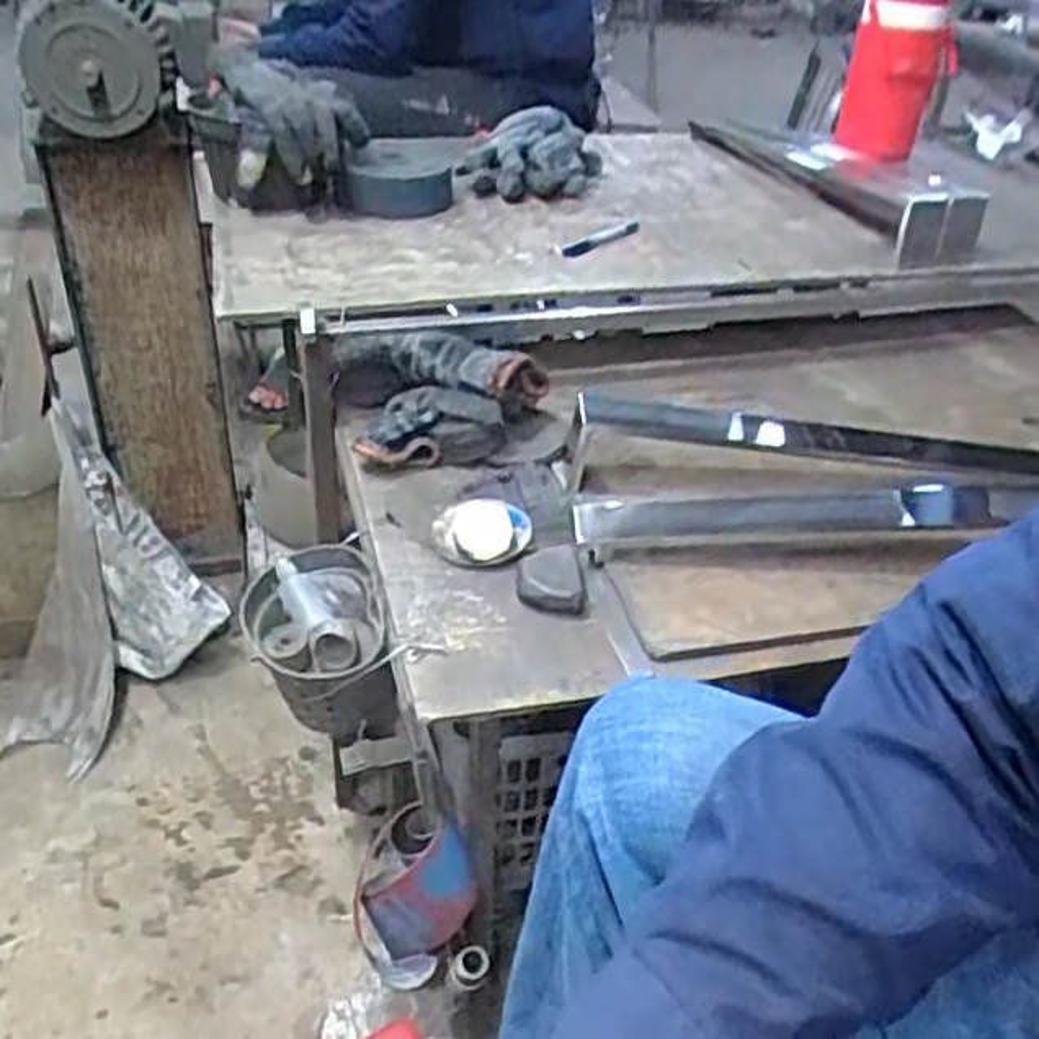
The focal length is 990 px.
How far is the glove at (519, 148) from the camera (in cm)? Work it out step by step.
Opposite edges: (454, 168), (601, 168)
True span: about 18.8 cm
Apparent span = 601 - 454 = 147 px
Depth = focal length * true span / apparent span = 990 * 18.8 / 147 = 126.6 cm
